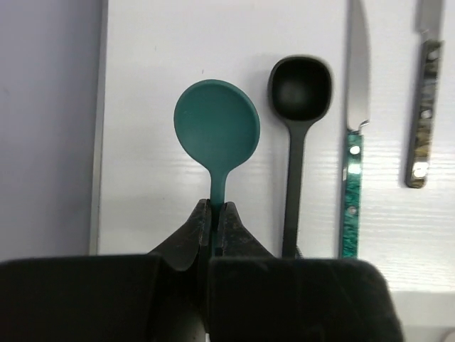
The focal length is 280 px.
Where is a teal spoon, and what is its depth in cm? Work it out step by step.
Location: (215, 115)
Edges: (195, 160), (259, 135)
Size in the image = √((259 - 195)² + (160 - 135)²) = 69 px
True size ≈ 3.2 cm
Distance = focal length × true size / size in the image = 280 × 3.2 / 69 = 13.0 cm
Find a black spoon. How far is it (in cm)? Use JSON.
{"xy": [301, 80], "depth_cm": 20.0}
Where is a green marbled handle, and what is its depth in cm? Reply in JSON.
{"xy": [352, 167], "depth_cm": 21.2}
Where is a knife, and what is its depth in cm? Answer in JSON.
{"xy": [429, 21], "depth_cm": 21.6}
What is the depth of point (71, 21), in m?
0.21
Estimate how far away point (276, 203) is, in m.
0.22
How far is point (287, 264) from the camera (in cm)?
3.3
